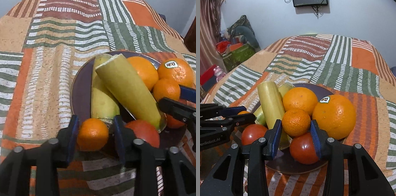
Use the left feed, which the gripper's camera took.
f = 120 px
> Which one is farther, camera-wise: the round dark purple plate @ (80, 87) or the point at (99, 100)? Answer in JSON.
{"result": "round dark purple plate @ (80, 87)"}
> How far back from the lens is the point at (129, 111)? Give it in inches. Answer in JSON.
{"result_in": 5.4}
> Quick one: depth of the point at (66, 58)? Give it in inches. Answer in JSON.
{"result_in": 8.0}
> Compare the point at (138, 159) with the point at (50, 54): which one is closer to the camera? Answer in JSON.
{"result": "point at (138, 159)"}
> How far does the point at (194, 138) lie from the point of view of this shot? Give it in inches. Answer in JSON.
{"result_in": 3.0}
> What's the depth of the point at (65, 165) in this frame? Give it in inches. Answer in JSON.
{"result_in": 2.7}
